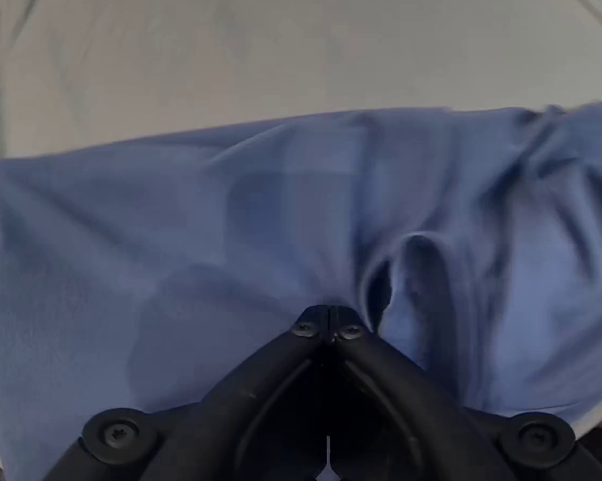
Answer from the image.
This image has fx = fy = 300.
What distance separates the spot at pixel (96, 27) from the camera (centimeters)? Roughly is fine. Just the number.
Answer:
14
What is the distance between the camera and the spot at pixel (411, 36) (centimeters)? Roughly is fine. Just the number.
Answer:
13
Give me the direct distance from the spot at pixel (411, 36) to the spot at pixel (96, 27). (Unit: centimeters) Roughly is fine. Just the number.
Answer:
20
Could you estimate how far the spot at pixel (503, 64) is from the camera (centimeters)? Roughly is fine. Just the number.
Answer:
13
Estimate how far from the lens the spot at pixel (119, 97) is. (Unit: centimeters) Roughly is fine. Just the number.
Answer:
13
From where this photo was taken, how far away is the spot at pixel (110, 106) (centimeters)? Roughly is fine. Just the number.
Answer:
13
